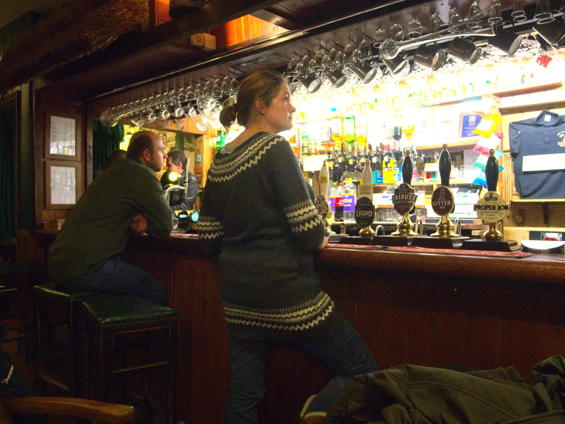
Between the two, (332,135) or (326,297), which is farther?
(332,135)

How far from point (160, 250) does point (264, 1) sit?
147 cm

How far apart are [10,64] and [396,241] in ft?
12.2

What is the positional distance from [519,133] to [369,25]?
3.00m

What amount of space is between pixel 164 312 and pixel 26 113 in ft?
10.4

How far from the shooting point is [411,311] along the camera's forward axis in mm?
1787

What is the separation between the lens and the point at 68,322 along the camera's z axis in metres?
2.51

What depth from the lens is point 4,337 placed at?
125 centimetres

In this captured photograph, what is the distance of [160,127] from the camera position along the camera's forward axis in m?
5.12

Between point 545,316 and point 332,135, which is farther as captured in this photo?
point 332,135

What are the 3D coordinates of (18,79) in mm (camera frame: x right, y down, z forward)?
(-2220, -1115, 3919)

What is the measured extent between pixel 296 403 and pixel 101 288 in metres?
1.21

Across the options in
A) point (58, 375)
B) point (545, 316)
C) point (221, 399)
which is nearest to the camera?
point (545, 316)

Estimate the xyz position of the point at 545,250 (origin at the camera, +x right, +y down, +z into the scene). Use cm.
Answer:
(102, 15, 185)

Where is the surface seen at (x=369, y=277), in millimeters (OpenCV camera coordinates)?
(346, 260, 1894)

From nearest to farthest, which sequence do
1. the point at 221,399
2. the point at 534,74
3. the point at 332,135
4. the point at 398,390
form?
the point at 398,390, the point at 221,399, the point at 534,74, the point at 332,135

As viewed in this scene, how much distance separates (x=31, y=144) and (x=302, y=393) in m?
3.56

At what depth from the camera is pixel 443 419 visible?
2.55ft

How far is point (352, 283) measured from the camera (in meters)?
1.94

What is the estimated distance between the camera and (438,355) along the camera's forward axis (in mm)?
1725

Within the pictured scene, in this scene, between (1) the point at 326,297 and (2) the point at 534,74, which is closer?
(1) the point at 326,297

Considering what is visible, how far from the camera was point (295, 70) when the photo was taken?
9.42 feet

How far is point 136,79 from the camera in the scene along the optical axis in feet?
11.9
